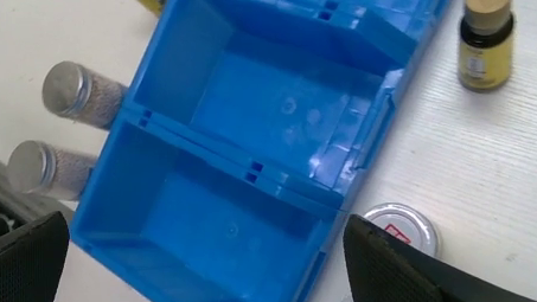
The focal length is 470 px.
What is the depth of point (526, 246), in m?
0.393
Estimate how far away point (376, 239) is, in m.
0.119
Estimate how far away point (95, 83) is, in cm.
48.3
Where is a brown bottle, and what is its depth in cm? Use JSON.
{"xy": [485, 34], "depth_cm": 32.5}
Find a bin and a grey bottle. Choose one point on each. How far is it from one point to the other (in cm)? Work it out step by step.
Bin: pixel (202, 212), depth ~ 54.6 cm
Grey bottle: pixel (401, 225), depth ~ 35.5 cm
Gap in the image plane ~ 16.2 cm
Depth gap = 54.6 - 35.5 = 19.1 cm
Straight-line distance = sqrt(gap in the image plane**2 + depth gap**2) = sqrt(16.2**2 + 19.1**2) = 25.0 cm
